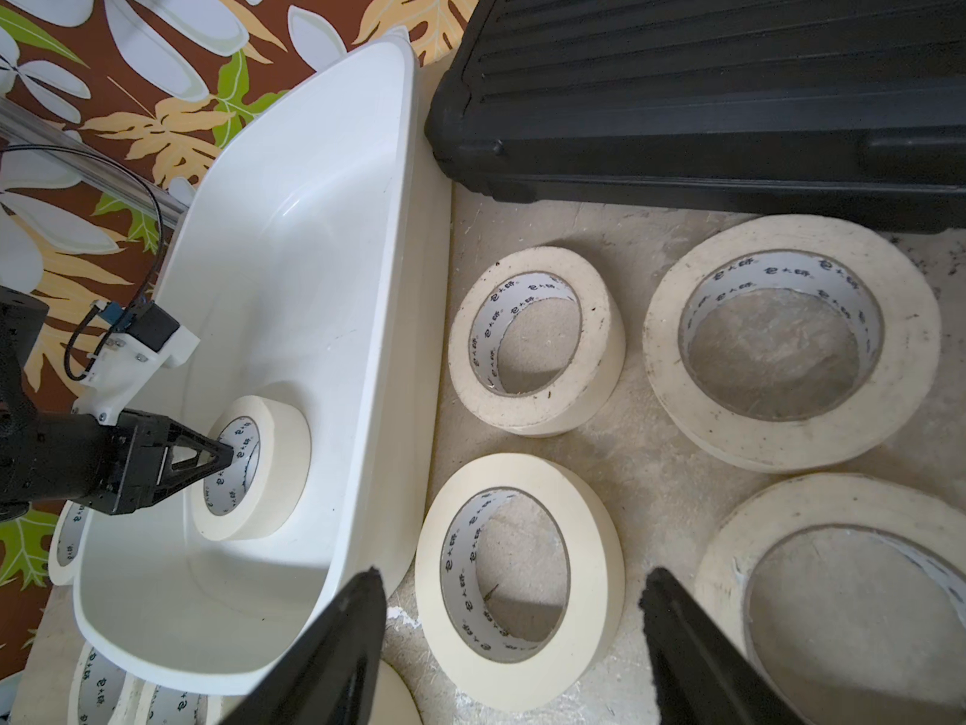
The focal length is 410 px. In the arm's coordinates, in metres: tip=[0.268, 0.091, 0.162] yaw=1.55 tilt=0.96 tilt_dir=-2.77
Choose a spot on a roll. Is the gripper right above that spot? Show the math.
Roll: at (544, 273)
Going straight down, the gripper lands at: (647, 567)
Error right in the picture ≈ -0.037 m
Error up in the picture ≈ 0.162 m
Picture right, in the arm's axes = (cos(yaw), sin(yaw)) = (cos(1.55), sin(1.55)) = (0.021, 1.000)
Picture up, in the arm's axes = (-sin(yaw), cos(yaw)) = (-1.000, 0.021)
Move = error right × picture right + error up × picture up = -0.037 × (0.021, 1.000) + 0.162 × (-1.000, 0.021) = (-0.163, -0.034) m
New position = tip + move = (0.268, 0.091) + (-0.163, -0.034) = (0.105, 0.057) m
Length of the move = √((-0.163)² + (-0.034)²) = 0.167 m
Lined up (within 0.02 m)? 0.167 ≥ 0.02, so no
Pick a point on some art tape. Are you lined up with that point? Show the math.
Art tape: at (246, 499)
Going straight down, the gripper lands at: (647, 567)
Error right in the picture ≈ -0.307 m
Error up in the picture ≈ 0.040 m
Picture right, in the arm's axes = (cos(yaw), sin(yaw)) = (cos(1.55), sin(1.55)) = (0.021, 1.000)
Picture up, in the arm's axes = (-sin(yaw), cos(yaw)) = (-1.000, 0.021)
Move = error right × picture right + error up × picture up = -0.307 × (0.021, 1.000) + 0.040 × (-1.000, 0.021) = (-0.046, -0.306) m
New position = tip + move = (0.268, 0.091) + (-0.046, -0.306) = (0.222, -0.215) m
Length of the move = √((-0.046)² + (-0.306)²) = 0.309 m
Lined up (within 0.02 m)? 0.309 ≥ 0.02, so no
